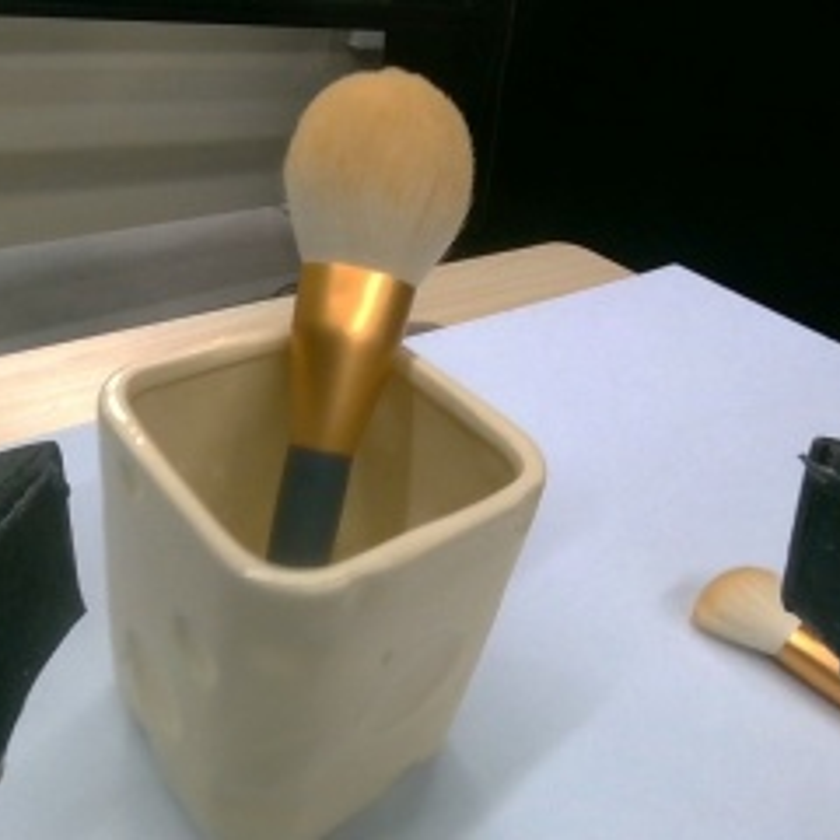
Actual length of the gold ferrule at (351, 306), please.
[a] 4 cm
[b] 2 cm
Answer:
[a] 4 cm
Can you tell whether the gold ferrule at (351, 306) is broader than 3.7 cm?
[a] Yes
[b] No
Answer:
[b] No
How far off is the cream square cup at (295, 670) from whoever took this picture?
[a] 14 cm
[b] 5 cm
[c] 3 cm
[d] 8 cm
Answer:
[a] 14 cm
Tell me the distance from the viewpoint to the brush at (379, 166).
[a] 31 cm
[b] 10 cm
[c] 56 cm
[d] 17 cm
Answer:
[d] 17 cm
